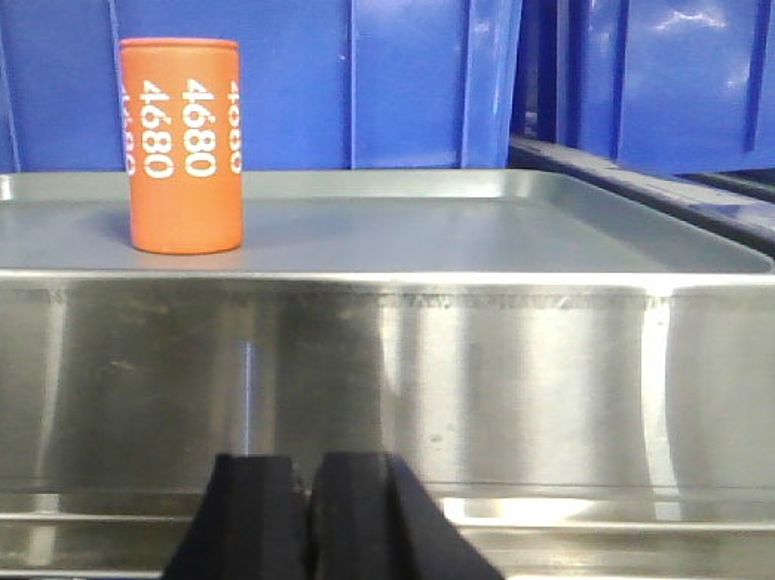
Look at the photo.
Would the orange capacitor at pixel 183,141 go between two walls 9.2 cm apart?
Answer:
yes
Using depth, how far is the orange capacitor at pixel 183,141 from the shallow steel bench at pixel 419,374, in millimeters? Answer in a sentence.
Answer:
The Euclidean distance from the orange capacitor at pixel 183,141 to the shallow steel bench at pixel 419,374 measures 138 mm.
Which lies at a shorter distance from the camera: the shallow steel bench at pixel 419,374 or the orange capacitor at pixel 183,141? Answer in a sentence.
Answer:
Checking the shallow steel bench at pixel 419,374 against the orange capacitor at pixel 183,141, the one with less depth is the shallow steel bench.
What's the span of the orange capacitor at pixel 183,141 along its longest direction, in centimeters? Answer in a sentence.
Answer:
In the real world, the longest dimension of the orange capacitor at pixel 183,141 is about 8.0 cm.
